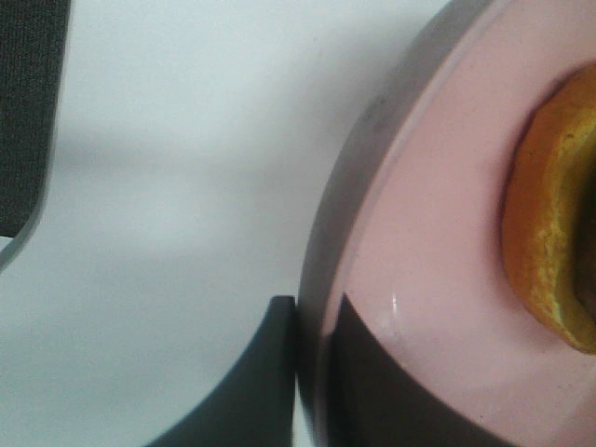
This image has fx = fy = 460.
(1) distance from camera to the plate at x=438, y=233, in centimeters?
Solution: Roughly 13.1 cm
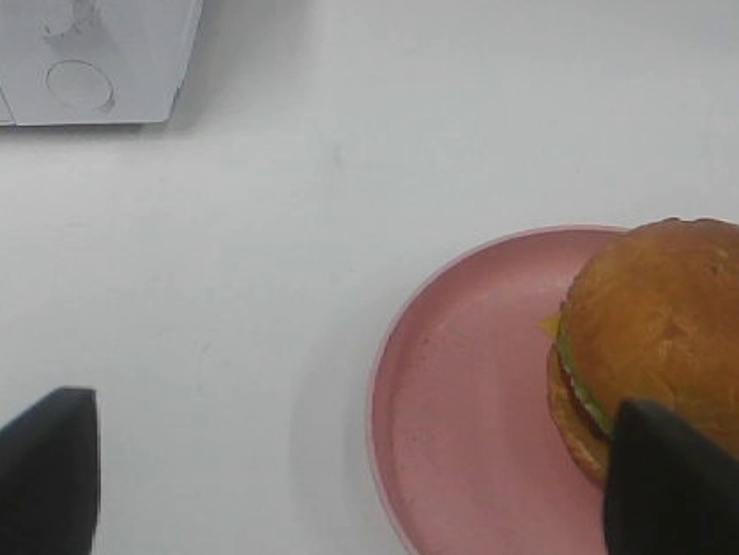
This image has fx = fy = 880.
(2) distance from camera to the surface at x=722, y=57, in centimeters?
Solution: Roughly 55.9 cm
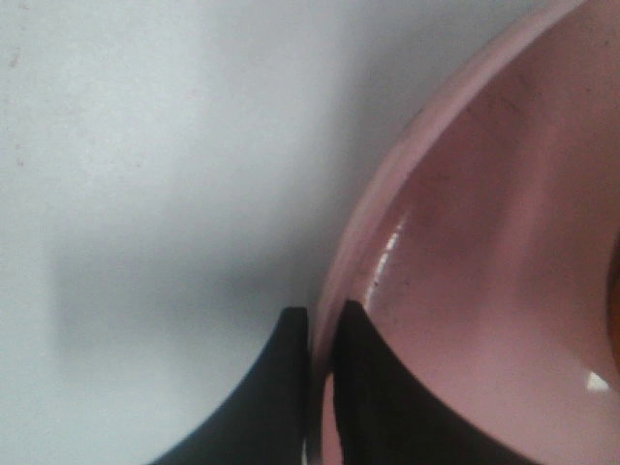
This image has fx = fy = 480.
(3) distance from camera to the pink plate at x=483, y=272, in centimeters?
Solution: Roughly 13.1 cm
